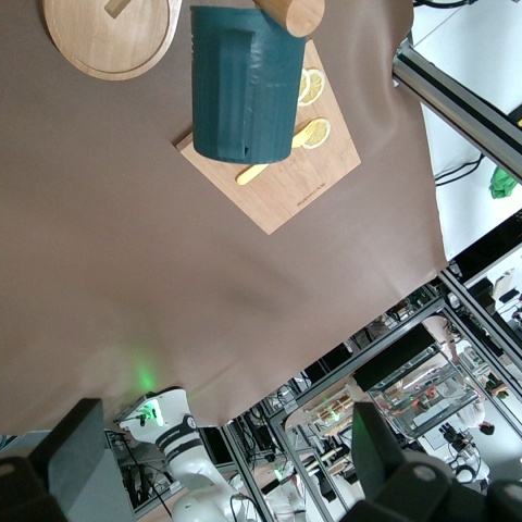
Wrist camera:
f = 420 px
Check whether the handle at pixel 236,42 sits less than 0.3 meters away from the jaw tips. Yes or no? yes
